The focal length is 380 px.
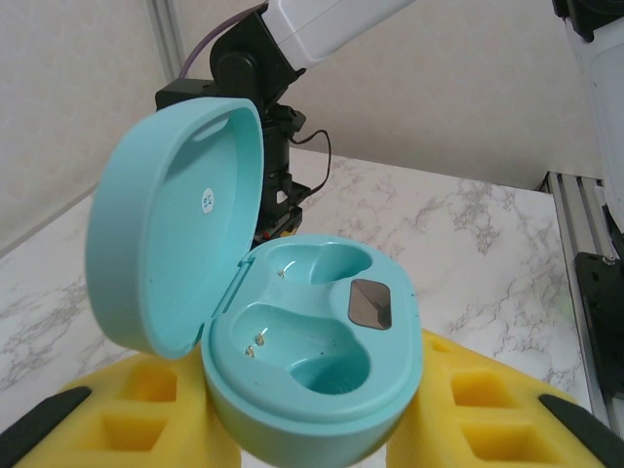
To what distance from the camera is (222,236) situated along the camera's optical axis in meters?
0.09

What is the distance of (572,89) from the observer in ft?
1.85

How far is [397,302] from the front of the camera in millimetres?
77

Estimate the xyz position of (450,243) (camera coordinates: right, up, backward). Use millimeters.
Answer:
(192, -14, -517)

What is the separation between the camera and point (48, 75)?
0.54m

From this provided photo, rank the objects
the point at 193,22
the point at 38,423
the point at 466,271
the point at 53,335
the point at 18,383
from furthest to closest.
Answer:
1. the point at 193,22
2. the point at 466,271
3. the point at 53,335
4. the point at 18,383
5. the point at 38,423

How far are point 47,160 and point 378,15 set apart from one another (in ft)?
1.79

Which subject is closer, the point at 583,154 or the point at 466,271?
the point at 466,271

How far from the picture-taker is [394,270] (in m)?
0.09

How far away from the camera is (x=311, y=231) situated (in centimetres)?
53.7

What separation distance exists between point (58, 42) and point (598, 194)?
853 mm

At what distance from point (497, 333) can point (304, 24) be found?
357 mm

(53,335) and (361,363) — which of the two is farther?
(53,335)

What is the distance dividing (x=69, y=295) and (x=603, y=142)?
561 millimetres

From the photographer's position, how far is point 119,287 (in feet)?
0.15

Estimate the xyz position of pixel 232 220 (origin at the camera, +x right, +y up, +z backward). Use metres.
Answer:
(-0.020, 0.003, -0.097)

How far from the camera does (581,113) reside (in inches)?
22.83

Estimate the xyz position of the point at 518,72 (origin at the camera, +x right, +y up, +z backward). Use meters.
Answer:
(0.319, 0.246, -0.576)

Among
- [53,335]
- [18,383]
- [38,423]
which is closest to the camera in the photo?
[38,423]

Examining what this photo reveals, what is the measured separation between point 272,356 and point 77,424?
0.03 metres

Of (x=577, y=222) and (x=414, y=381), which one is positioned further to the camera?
(x=577, y=222)

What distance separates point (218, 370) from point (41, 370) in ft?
1.40

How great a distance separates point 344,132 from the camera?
2.424 feet
